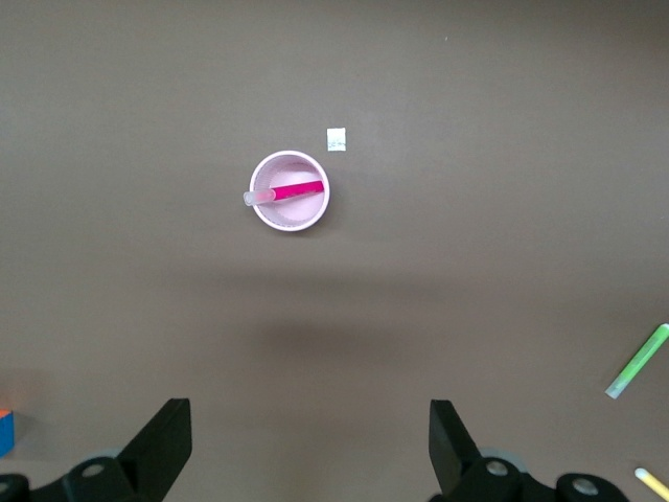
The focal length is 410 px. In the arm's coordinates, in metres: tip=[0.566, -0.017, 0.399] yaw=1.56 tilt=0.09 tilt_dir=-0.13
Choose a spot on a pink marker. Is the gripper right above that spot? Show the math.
Pink marker: at (254, 198)
Where the gripper would land: (333, 249)
Gap right in the picture: about -0.082 m
Gap up in the picture: about 0.076 m
Picture right, in the arm's axes = (cos(yaw), sin(yaw)) = (cos(1.56), sin(1.56)) = (0.011, 1.000)
Picture up, in the arm's axes = (-sin(yaw), cos(yaw)) = (-1.000, 0.011)
Move = gap right * picture right + gap up * picture up = -0.082 * (0.011, 1.000) + 0.076 * (-1.000, 0.011) = (-0.077, -0.081) m
New position = tip + move = (0.566, -0.017) + (-0.077, -0.081) = (0.489, -0.098) m
Distance to move = sqrt((-0.077)^2 + (-0.081)^2) = 0.112 m
Lined up (within 0.02 m)? 0.112 >= 0.02, so no
